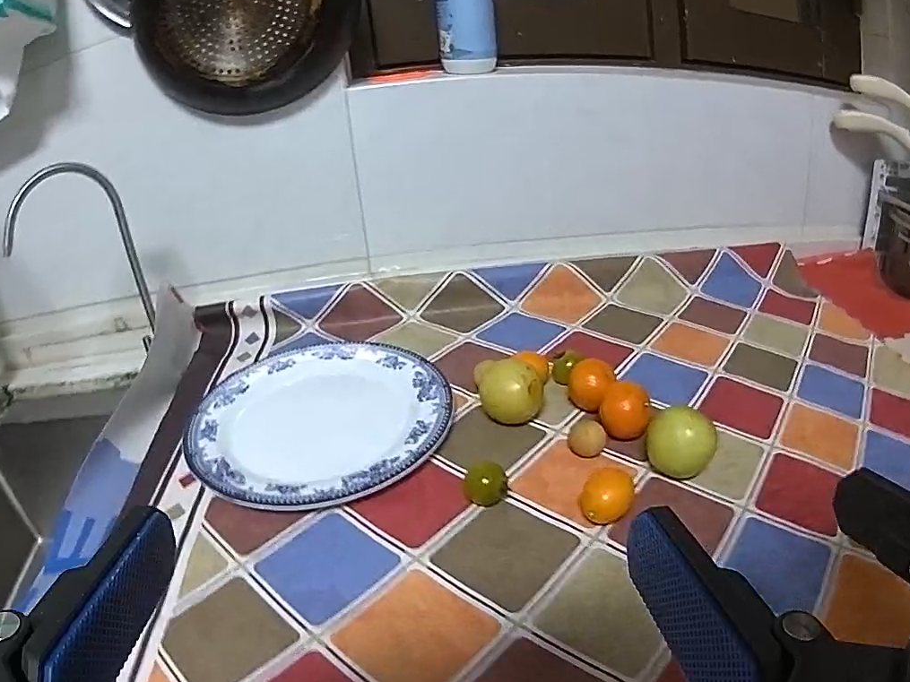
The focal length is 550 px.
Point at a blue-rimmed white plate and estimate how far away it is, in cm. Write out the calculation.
Location: (434, 413)
Opposite edges: (184, 444), (451, 407)
Size in the image = sqrt((451 - 184)**2 + (444 - 407)**2) = 270 px
Actual size ~ 21.8 cm
Depth = focal length * actual size / size in the image = 550 * 21.8 / 270 = 44.4 cm
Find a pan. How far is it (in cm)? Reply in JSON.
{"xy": [246, 14], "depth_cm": 42.4}
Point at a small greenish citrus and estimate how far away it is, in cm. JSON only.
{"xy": [564, 364], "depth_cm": 44.8}
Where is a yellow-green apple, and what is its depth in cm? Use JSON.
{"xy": [510, 392], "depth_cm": 39.9}
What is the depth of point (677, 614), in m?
0.082
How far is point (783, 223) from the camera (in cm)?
59.8
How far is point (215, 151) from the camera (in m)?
0.530
